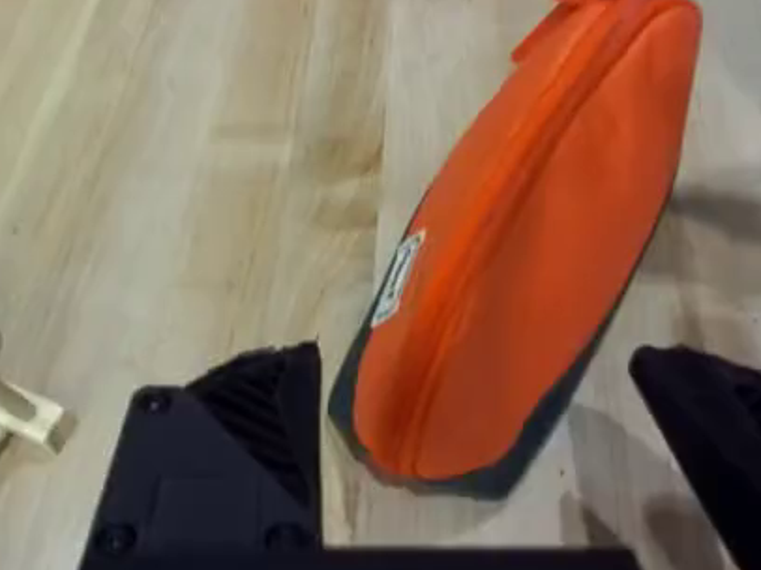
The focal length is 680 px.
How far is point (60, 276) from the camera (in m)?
0.32
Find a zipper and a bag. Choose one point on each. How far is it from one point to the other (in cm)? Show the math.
Zipper: pixel (641, 8), depth ≈ 25.5 cm
Bag: pixel (538, 214), depth ≈ 21.8 cm
Difference in the image plane ≈ 9.6 cm
Depth difference = 25.5 - 21.8 = 3.7 cm
Total distance = √(difference in the image plane² + depth difference²) = √(9.6² + 3.7²) = 10.3 cm
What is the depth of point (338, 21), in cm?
39.6
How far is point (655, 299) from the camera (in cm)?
29.0
